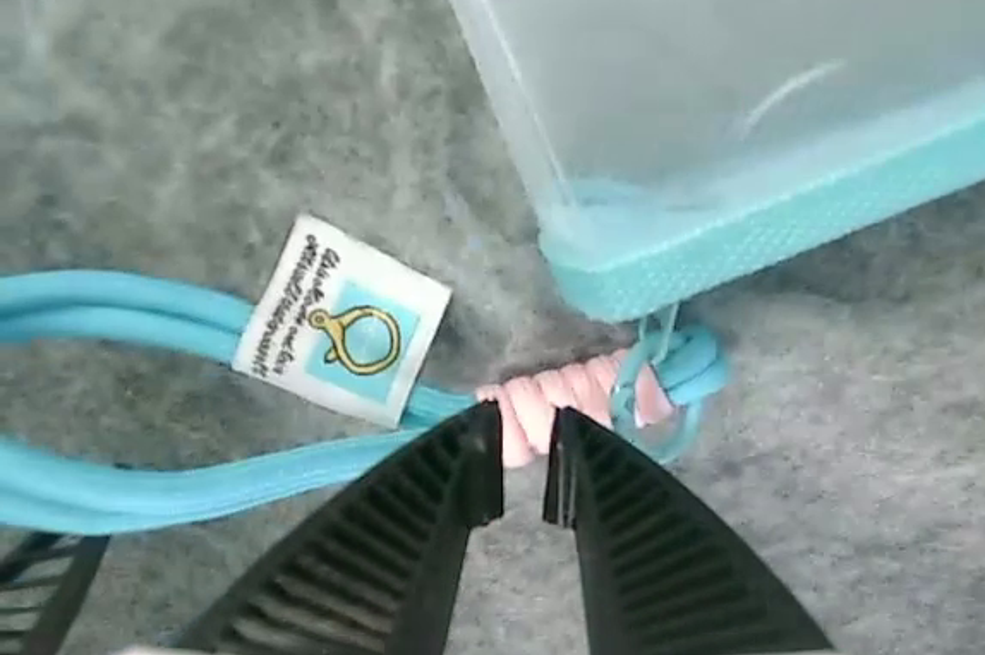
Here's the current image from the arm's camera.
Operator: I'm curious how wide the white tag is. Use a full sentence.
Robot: The width across the white tag works out to 1.3 in.
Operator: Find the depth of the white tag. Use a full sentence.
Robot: The z-distance from the camera to the white tag is 5.8 in.
